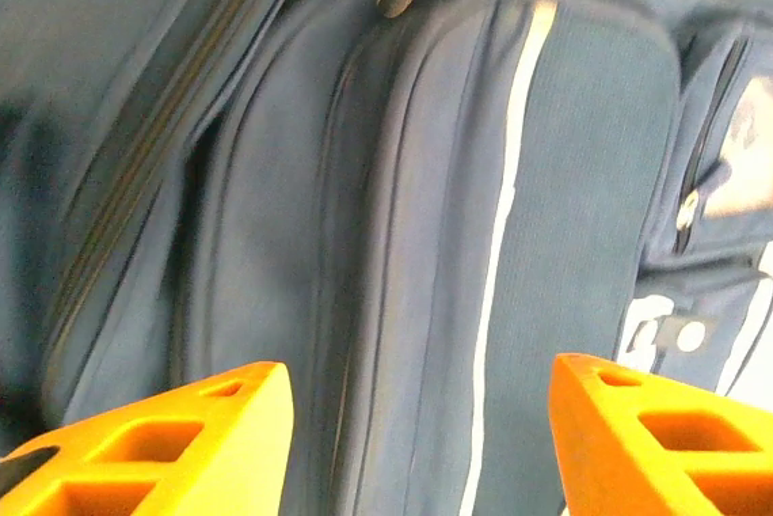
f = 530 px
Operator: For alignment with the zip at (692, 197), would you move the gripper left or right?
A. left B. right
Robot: B.
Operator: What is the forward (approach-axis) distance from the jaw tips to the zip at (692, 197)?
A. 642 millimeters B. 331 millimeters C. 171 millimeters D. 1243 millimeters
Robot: C.
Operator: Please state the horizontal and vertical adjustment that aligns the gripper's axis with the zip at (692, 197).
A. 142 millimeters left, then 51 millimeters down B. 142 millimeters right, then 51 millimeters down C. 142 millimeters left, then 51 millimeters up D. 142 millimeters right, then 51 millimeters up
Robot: B.
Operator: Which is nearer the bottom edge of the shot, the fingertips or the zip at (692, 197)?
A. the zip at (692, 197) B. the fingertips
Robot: B.
